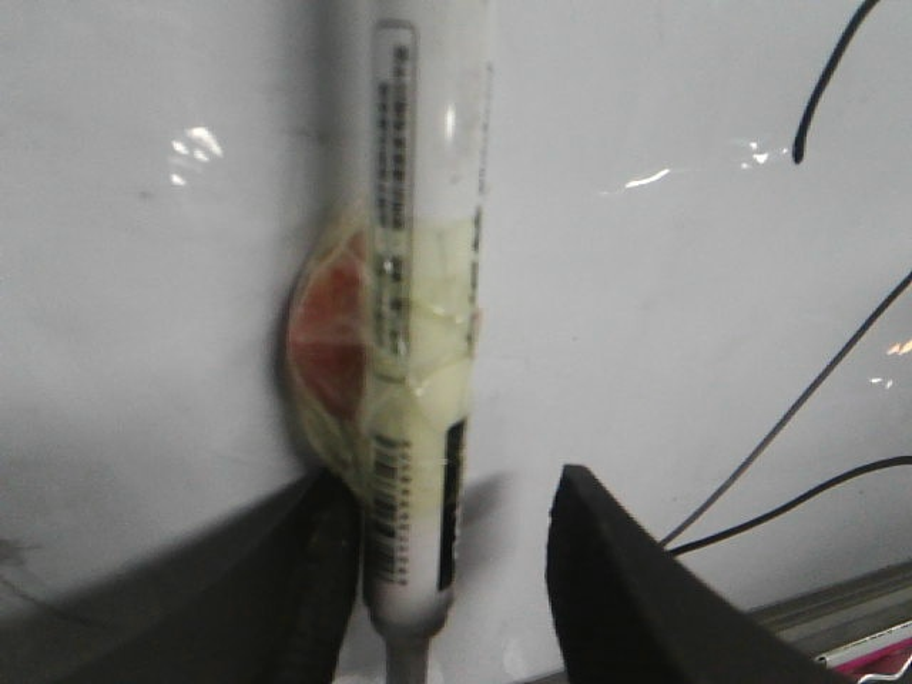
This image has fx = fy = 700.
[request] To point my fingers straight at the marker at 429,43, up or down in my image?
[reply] up
